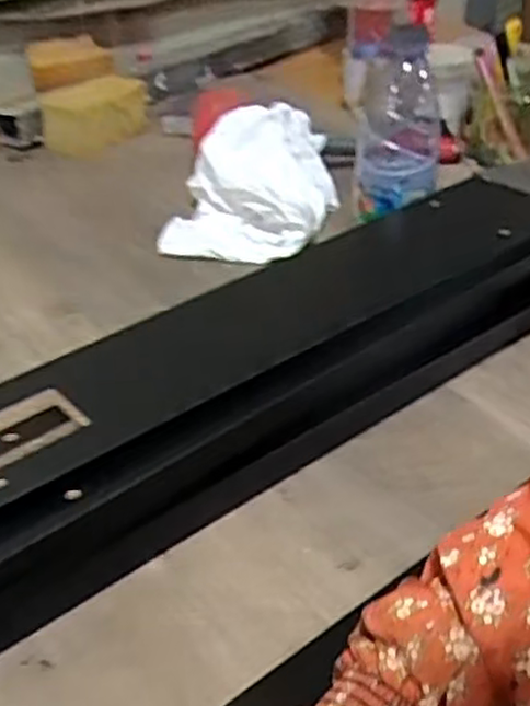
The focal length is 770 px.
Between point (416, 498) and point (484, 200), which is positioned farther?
point (484, 200)

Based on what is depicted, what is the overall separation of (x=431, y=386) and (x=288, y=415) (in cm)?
16.4

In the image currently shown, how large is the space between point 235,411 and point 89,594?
14.3 centimetres

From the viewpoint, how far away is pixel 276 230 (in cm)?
80.6

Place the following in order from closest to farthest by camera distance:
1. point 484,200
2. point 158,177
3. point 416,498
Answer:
point 416,498, point 484,200, point 158,177

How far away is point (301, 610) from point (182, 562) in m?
0.086

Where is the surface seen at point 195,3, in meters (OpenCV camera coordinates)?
(-0.121, -0.569, 1.512)

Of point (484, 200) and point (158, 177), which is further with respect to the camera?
point (158, 177)

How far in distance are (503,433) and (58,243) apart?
505 millimetres

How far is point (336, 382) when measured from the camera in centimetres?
52.8

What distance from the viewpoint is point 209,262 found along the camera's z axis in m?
0.813

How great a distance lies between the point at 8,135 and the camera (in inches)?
43.10

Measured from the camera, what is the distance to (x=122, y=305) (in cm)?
77.4

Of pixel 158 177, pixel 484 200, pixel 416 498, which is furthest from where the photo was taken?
pixel 158 177

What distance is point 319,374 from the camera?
1.635ft

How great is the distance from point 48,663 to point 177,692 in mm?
80

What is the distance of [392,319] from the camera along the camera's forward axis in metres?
0.533

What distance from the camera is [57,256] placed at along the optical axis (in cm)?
82.4

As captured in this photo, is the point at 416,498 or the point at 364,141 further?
the point at 364,141

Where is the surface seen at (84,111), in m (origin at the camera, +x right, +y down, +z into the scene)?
(-0.229, -0.288, 1.078)

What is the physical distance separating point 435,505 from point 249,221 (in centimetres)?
41.4

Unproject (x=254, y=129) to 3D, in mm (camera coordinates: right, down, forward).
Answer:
(-11, -213, 866)

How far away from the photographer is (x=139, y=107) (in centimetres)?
109.0
